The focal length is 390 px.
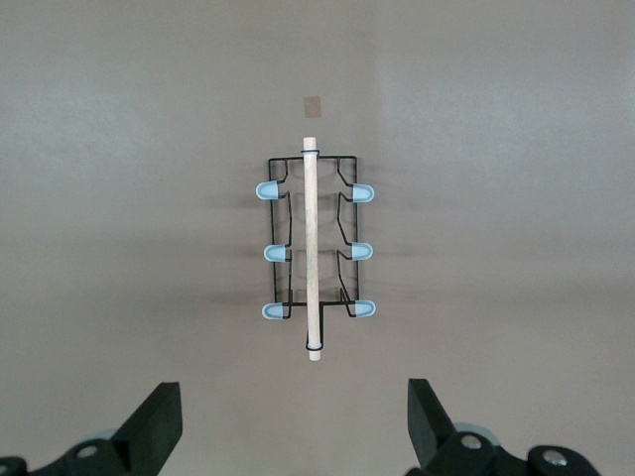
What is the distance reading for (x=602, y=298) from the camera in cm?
61.3

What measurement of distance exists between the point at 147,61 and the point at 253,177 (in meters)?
0.224

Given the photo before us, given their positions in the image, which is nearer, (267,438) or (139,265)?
(139,265)

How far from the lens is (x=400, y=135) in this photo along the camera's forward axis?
572 millimetres

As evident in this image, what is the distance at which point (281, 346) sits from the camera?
24.66 inches

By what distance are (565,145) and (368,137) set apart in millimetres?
297

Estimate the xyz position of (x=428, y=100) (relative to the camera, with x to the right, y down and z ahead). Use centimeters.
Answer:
(15.8, -20.9, 56.3)

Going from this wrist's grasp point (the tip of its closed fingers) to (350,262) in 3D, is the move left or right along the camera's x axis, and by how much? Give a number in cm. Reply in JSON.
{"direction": "right", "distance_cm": 5.7}

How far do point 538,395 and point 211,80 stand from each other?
0.724m

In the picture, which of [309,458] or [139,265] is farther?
[309,458]

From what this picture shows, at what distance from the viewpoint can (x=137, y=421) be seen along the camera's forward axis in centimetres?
11.7

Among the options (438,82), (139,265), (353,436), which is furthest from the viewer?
(353,436)

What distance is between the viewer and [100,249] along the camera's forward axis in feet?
1.968

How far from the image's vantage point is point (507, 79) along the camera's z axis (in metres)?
0.558

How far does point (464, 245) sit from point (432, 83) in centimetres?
24.8

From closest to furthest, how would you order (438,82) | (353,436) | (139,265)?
1. (438,82)
2. (139,265)
3. (353,436)

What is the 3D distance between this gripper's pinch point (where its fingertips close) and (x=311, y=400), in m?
0.519

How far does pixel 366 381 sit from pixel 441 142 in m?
0.399

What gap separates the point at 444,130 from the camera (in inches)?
22.46

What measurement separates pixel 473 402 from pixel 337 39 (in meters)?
0.614

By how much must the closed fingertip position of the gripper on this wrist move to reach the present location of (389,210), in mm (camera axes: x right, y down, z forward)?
(116, -111, 426)

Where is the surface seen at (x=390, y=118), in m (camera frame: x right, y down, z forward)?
(0.103, -0.183, 0.568)

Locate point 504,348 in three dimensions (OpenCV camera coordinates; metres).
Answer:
(0.302, 0.174, 0.627)

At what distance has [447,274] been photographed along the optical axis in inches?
23.87

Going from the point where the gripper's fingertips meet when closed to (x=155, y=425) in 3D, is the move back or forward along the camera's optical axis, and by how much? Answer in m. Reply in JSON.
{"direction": "back", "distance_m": 0.036}

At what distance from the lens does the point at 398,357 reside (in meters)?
0.629

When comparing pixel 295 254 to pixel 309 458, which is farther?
pixel 309 458
